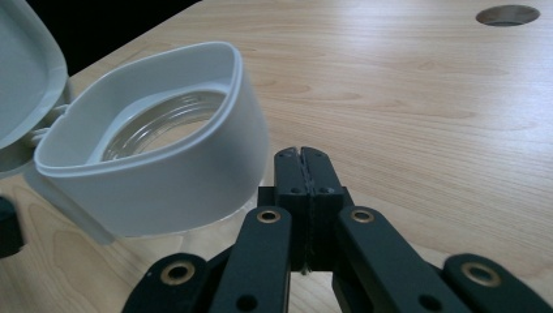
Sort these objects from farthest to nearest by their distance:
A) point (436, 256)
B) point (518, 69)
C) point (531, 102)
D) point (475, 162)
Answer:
point (518, 69) > point (531, 102) > point (475, 162) > point (436, 256)

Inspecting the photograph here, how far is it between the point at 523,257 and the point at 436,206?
0.136 ft

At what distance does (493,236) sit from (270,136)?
0.16 meters

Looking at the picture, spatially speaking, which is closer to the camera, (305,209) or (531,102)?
(305,209)

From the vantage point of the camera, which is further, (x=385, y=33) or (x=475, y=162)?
(x=385, y=33)

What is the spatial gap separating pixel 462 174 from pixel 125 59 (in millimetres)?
490

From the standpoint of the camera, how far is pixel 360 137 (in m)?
0.21

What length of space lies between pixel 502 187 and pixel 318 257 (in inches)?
5.37

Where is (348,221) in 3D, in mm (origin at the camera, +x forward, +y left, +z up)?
(70, -18, -16)

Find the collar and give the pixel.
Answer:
(162, 176)

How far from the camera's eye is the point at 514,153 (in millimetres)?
168

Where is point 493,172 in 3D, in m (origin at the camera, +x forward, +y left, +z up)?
(0.163, -0.126, -0.010)

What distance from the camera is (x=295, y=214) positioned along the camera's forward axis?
0.08 meters

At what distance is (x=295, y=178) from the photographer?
88 millimetres

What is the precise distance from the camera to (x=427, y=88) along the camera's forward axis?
23.0cm

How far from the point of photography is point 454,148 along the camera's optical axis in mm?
182

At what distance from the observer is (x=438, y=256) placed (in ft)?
0.46

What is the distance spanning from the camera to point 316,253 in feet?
0.26
